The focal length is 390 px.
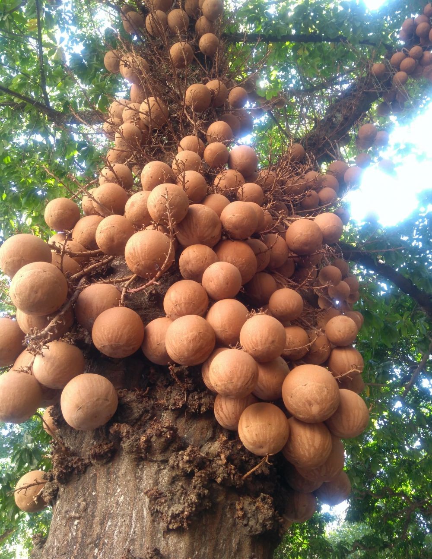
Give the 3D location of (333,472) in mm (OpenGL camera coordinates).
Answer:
(468, -768, -1543)

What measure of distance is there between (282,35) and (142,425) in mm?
4053

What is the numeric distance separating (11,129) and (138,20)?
5.36 ft

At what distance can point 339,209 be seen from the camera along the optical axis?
9.32 feet

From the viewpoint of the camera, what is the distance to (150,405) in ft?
5.09

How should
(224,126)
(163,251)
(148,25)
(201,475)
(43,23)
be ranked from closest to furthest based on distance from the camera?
(201,475)
(163,251)
(224,126)
(148,25)
(43,23)

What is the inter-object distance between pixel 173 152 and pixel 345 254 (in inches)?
64.0

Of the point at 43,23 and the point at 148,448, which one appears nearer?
the point at 148,448

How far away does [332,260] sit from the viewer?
9.50ft

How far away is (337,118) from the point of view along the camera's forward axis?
374 cm

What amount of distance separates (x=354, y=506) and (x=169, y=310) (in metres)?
4.57

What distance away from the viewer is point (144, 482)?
4.45 ft

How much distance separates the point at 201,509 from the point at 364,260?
260cm

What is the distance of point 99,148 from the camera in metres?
3.59

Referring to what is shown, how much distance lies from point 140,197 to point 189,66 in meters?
1.73

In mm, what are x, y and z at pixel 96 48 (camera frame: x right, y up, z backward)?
(-1139, 2216, -3711)

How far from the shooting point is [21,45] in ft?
13.3

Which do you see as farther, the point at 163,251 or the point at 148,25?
the point at 148,25

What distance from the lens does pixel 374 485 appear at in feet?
16.0

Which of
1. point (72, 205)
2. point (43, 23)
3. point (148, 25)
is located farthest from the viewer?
point (43, 23)

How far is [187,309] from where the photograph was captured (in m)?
1.56

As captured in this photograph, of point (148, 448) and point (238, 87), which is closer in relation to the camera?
point (148, 448)

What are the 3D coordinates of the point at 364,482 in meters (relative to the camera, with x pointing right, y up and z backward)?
(1.78, -2.43, -4.65)
